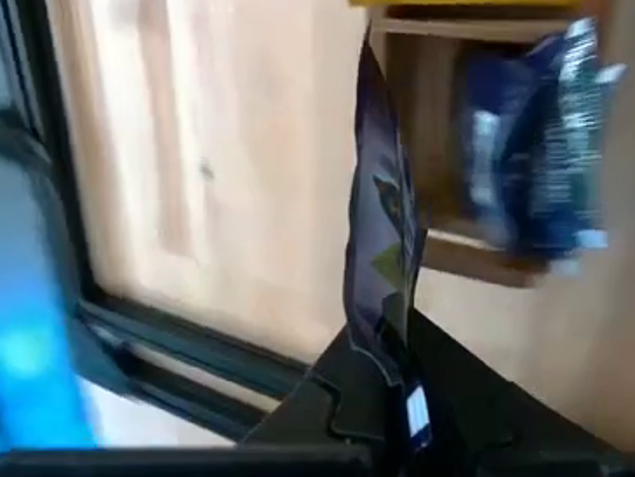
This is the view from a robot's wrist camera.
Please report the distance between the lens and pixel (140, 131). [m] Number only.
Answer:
0.344
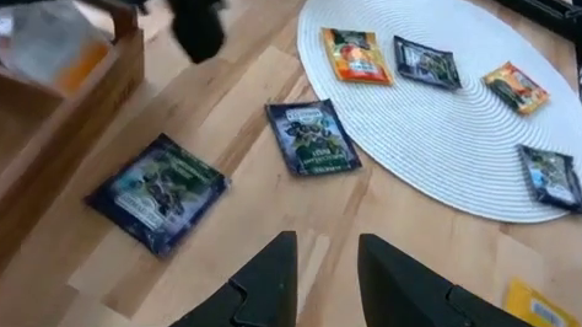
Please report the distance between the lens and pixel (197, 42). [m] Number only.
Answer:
0.245
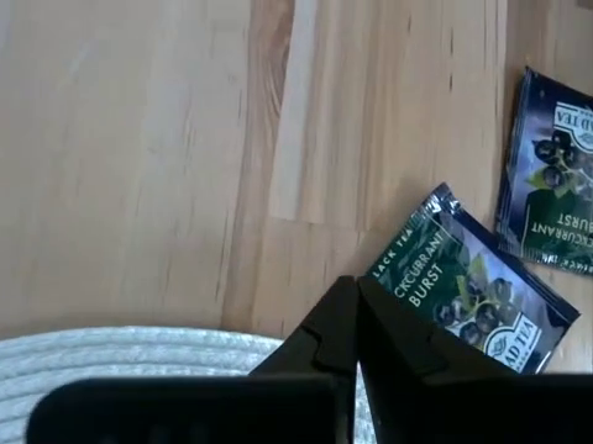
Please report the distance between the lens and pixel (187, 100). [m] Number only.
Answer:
0.137
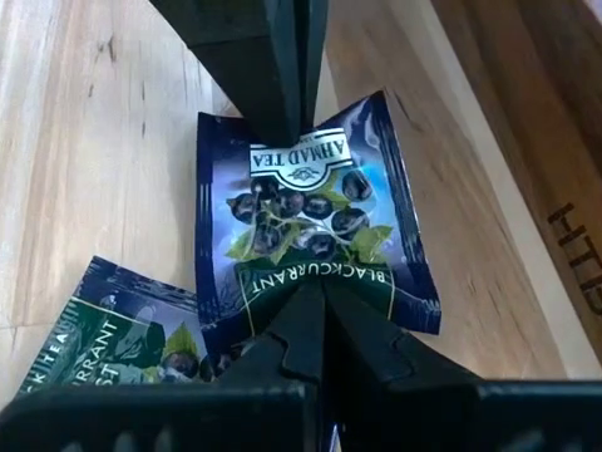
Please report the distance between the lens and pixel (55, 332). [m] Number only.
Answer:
0.103
